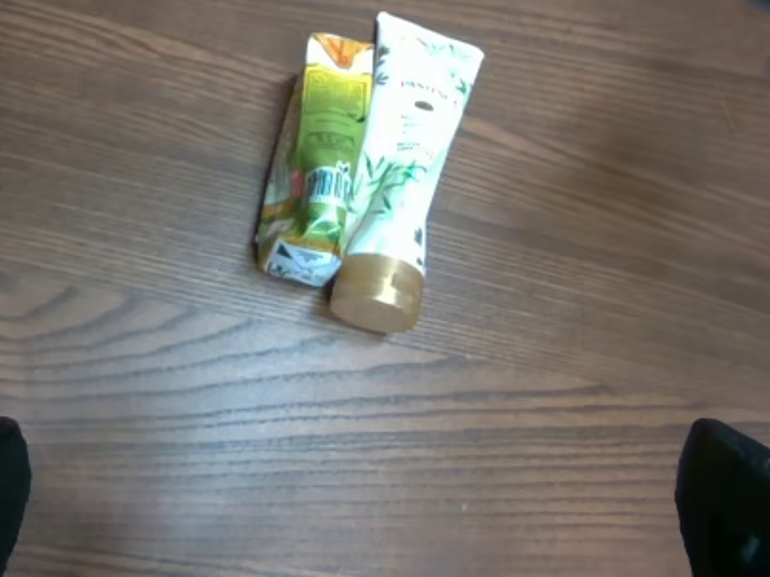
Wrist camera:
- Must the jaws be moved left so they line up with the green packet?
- yes
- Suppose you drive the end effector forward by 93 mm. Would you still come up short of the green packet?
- yes
